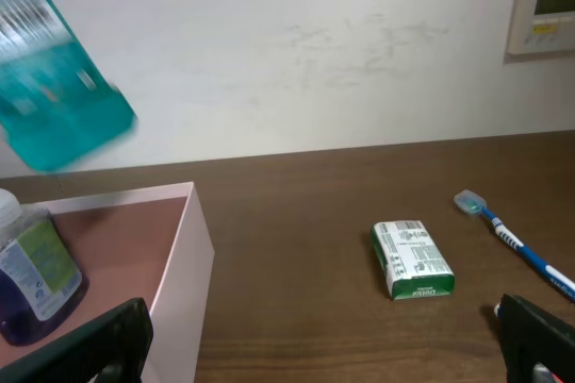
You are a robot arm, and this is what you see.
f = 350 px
> In this image, is the toothbrush at pixel [471, 202] less than 80 cm from the tips of the fingers?
Options: No | Yes
Yes
> How much more must the gripper move forward for its fingers to be level with the bottle at pixel [33, 282]?
Options: 8.8 cm | 15.7 cm
15.7 cm
> I need to center on the bottle at pixel [33, 282]. Shift left or right?
Options: left | right
left
